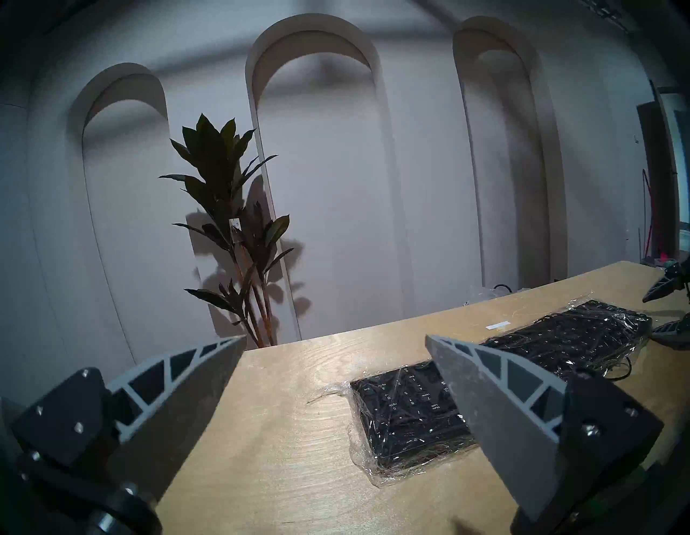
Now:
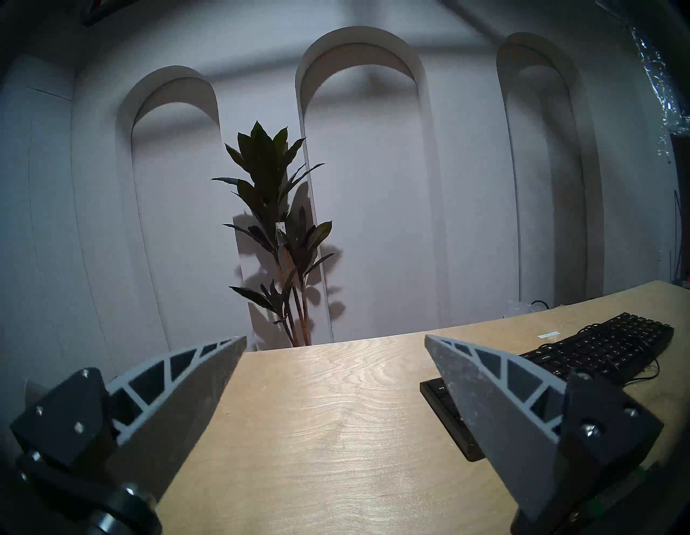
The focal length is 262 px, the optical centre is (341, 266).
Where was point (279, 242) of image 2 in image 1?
[234, 239]
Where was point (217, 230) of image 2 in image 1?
[171, 231]
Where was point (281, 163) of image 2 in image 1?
[231, 156]
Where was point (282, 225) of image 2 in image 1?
[236, 221]
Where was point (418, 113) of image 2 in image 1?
[375, 102]
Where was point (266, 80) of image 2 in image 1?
[215, 72]
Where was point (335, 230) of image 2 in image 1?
[294, 224]
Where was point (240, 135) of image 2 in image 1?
[184, 129]
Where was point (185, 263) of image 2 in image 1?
[140, 268]
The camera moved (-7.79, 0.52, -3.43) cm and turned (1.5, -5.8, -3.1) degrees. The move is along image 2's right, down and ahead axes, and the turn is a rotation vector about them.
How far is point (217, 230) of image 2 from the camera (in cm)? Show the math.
In image 1: (171, 231)
Lens distortion: too large to triangulate
Depth ≈ 184.2 cm
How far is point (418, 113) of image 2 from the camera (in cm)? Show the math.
In image 1: (375, 102)
Lens distortion: too large to triangulate
Depth ≈ 172.0 cm
